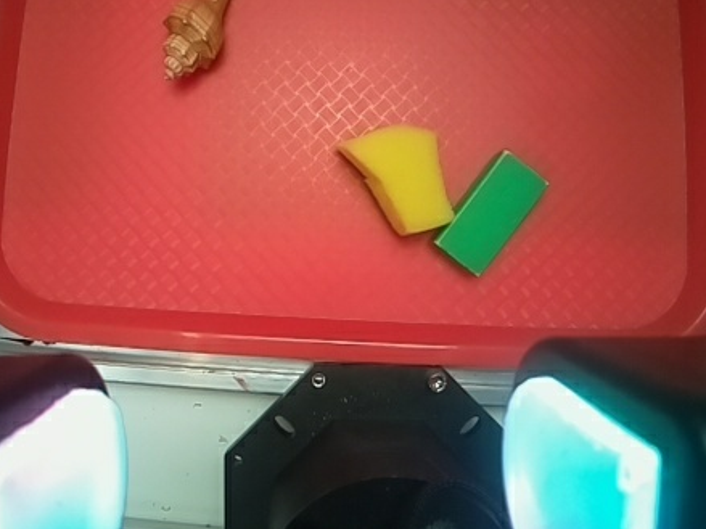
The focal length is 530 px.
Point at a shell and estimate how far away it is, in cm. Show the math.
Pixel: (205, 20)
Edges: (174, 7), (222, 20)
Size in pixels = √((222 − 174)² + (20 − 7)²) = 50 px
Physical size ≈ 2.6 cm
Distance = focal length × physical size ÷ size in pixels = 530 × 2.6 ÷ 50 = 27.6 cm
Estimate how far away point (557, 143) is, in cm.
28.9
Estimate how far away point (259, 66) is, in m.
0.300
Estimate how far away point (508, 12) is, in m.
0.297
